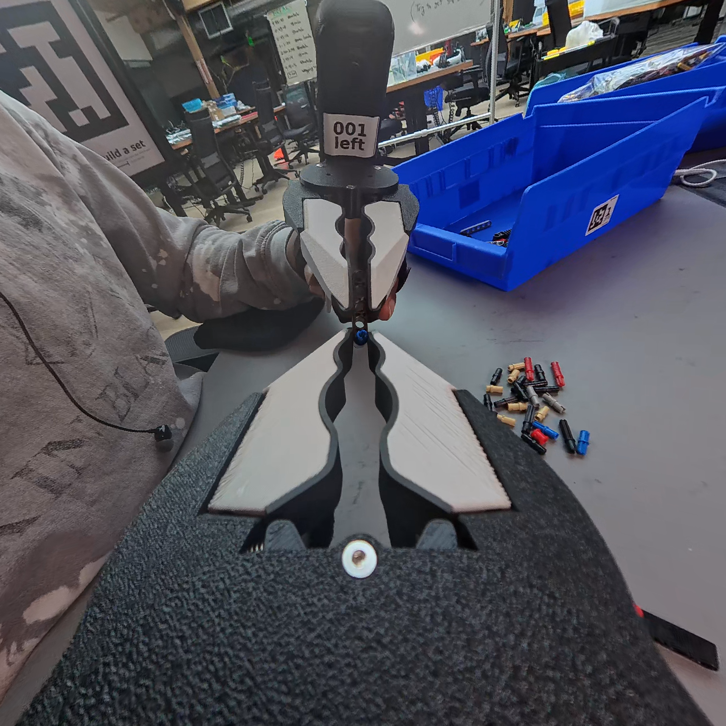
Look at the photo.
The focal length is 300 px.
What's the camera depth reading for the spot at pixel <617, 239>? About 338mm.
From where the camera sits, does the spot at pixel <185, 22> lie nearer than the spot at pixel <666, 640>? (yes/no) No.
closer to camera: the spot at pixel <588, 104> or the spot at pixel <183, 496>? The spot at pixel <183, 496>.
